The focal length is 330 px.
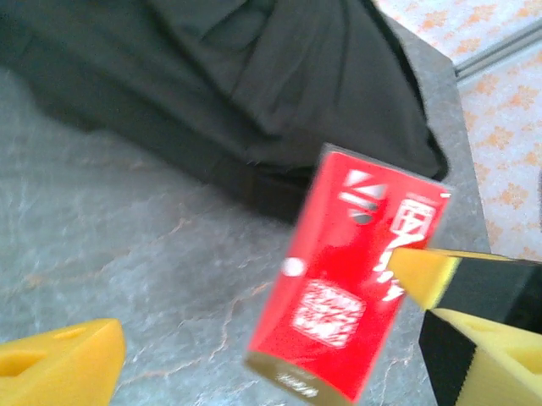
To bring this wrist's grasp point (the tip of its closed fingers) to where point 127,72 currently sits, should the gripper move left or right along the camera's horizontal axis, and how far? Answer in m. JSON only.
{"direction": "left", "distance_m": 0.093}

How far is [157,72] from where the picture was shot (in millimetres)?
225

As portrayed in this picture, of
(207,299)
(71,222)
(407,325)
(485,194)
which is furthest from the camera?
(485,194)

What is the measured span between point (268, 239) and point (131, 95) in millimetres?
203

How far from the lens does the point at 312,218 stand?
217mm

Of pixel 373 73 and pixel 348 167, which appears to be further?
pixel 373 73

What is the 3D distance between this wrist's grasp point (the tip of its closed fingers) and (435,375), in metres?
0.045

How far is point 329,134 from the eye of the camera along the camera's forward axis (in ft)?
1.014

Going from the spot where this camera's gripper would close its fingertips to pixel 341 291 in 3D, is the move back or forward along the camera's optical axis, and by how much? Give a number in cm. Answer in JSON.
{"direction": "forward", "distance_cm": 11.7}

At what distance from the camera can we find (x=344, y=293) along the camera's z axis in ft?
0.691

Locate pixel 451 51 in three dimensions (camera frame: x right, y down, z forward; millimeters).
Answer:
(440, -364, 785)

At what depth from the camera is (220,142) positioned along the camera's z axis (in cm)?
25.0

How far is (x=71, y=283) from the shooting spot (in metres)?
0.254

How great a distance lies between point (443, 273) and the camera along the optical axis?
0.176 meters

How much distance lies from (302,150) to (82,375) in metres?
0.230

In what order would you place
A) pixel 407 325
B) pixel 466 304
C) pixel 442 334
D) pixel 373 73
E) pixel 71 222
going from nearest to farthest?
pixel 442 334, pixel 466 304, pixel 71 222, pixel 373 73, pixel 407 325

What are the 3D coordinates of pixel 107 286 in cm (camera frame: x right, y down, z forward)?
(-12.8, 6.7, 26.8)

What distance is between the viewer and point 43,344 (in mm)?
74

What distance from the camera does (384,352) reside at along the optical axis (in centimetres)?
43.0

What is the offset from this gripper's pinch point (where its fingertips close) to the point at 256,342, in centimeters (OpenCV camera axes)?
(-0.9, 6.1, 13.3)

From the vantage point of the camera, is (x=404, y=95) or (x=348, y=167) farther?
(x=404, y=95)

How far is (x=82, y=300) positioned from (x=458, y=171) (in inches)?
27.30

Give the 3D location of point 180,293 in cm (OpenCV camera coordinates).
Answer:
(-7.8, 8.1, 30.0)

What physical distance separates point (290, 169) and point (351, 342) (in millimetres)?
138

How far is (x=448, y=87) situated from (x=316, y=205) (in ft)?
2.289

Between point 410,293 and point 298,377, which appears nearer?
point 410,293

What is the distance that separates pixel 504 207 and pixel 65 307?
0.845m
